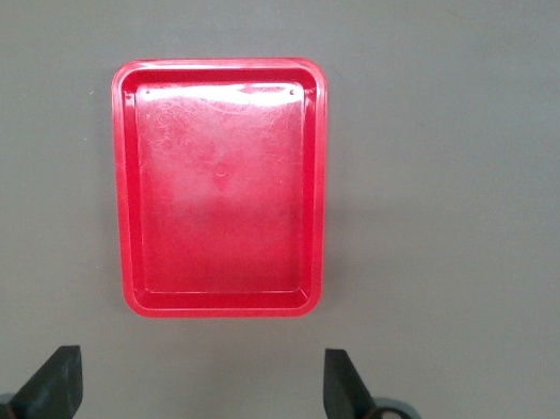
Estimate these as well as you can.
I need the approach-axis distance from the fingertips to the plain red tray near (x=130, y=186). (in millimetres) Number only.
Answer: 376
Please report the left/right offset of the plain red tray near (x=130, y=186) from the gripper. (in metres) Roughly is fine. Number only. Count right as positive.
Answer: -0.12
